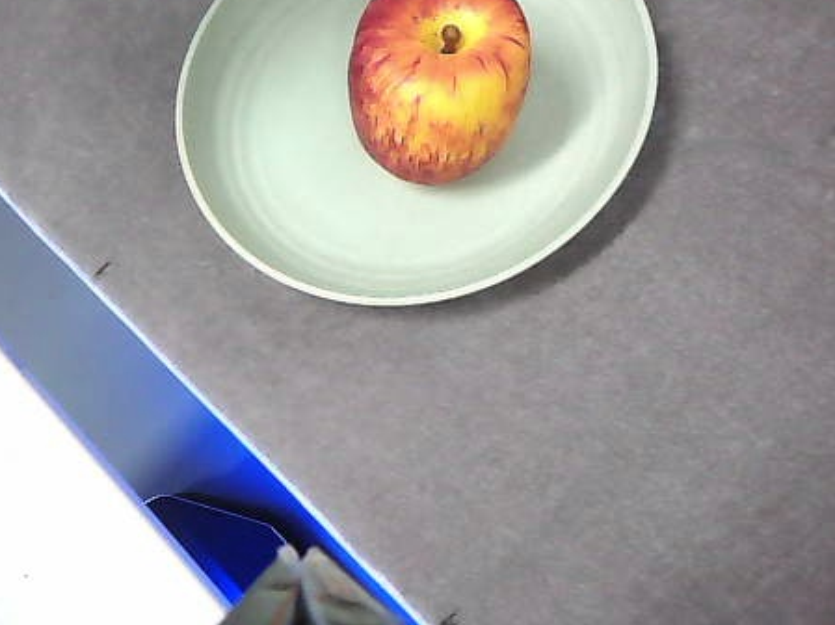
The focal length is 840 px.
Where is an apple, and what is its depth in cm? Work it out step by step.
Pixel: (441, 45)
Edge pixels: (348, 78), (529, 78)
Span in the image = 529 − 348 = 181 px
Real span ≈ 6.6 cm
Distance from the camera = focal length × real span / span in the image = 840 × 6.6 / 181 = 30.6 cm
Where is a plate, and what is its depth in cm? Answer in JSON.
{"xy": [283, 181], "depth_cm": 37.4}
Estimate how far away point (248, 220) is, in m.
0.364
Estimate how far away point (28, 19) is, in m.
0.433
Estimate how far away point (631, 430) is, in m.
0.321
